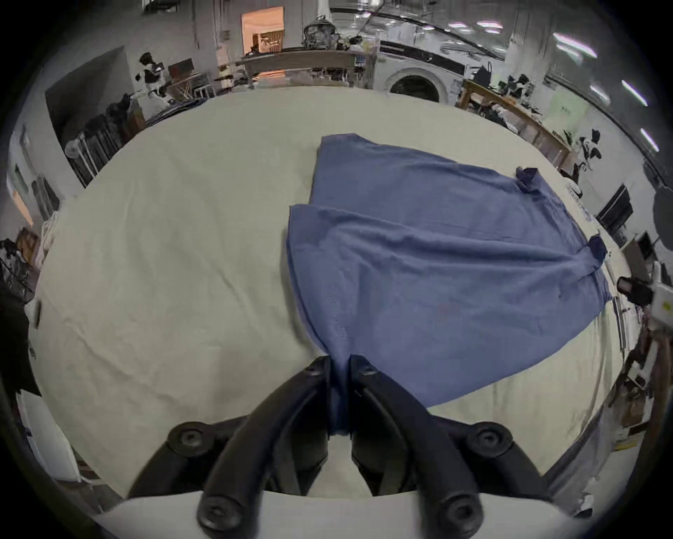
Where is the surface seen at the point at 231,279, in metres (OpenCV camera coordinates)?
(-0.091, 0.009, 0.156)

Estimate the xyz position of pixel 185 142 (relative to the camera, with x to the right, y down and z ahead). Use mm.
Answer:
(-323, -273, 288)

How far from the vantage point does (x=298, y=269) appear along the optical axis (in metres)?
0.161

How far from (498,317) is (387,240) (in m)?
0.151

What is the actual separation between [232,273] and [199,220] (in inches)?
3.50

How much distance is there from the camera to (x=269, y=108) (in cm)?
37.8

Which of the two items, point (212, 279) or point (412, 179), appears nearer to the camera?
point (212, 279)

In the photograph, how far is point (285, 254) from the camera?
17.2 cm

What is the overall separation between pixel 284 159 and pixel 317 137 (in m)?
0.089

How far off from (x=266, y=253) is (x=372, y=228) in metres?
0.101

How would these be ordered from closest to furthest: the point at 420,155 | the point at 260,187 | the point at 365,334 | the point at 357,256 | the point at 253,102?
1. the point at 365,334
2. the point at 357,256
3. the point at 260,187
4. the point at 420,155
5. the point at 253,102

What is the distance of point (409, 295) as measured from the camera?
17.3 cm

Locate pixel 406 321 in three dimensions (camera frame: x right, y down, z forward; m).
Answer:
(0.060, 0.045, 0.162)

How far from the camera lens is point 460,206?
0.755 feet

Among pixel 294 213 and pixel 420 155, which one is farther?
pixel 420 155

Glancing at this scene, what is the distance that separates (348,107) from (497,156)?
1.338ft

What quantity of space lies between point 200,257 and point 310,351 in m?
0.135

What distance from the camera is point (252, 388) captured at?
0.120 metres

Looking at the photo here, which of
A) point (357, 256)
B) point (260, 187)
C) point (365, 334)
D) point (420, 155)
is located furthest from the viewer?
point (420, 155)

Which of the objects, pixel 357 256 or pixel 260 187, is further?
pixel 260 187

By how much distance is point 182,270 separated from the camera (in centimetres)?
15.5

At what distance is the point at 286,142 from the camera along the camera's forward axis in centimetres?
27.3

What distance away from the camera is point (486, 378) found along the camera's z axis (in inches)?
5.63
